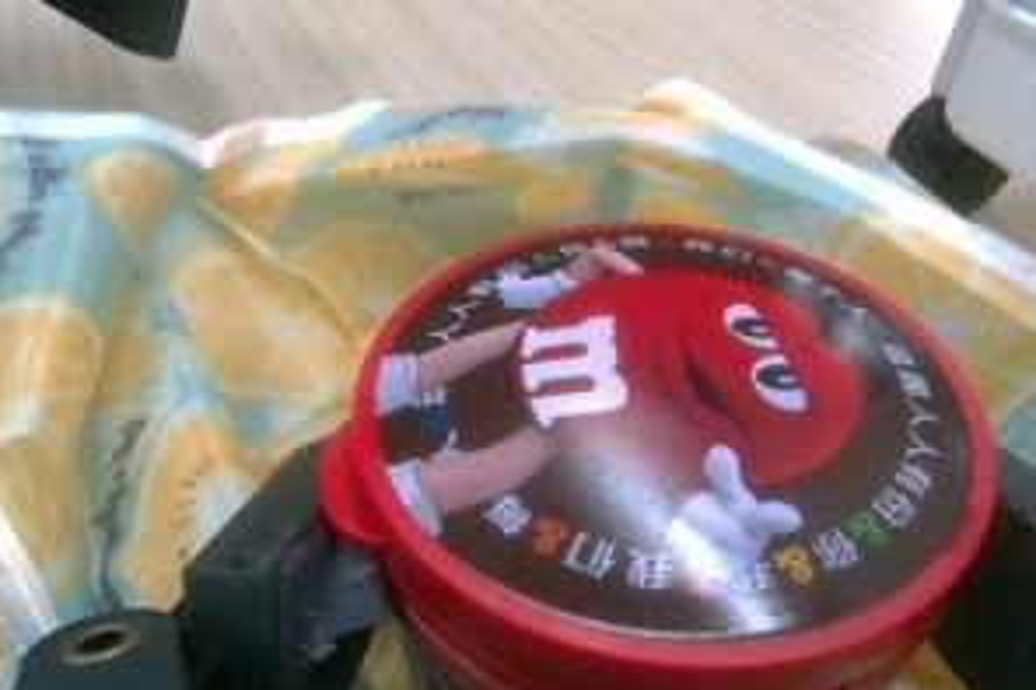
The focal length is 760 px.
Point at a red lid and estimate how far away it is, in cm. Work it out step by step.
Pixel: (659, 467)
Edges: (375, 342), (933, 621)
Size in pixels = √((933 − 375)² + (621 − 342)²) = 624 px
Physical size ≈ 6.0 cm
Distance = focal length × physical size ÷ size in pixels = 760 × 6.0 ÷ 624 = 7.3 cm
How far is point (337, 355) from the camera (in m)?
0.177
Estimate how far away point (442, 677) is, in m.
0.071
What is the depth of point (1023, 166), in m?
0.208
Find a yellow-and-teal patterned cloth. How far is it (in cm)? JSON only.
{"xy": [124, 288], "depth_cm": 13.4}
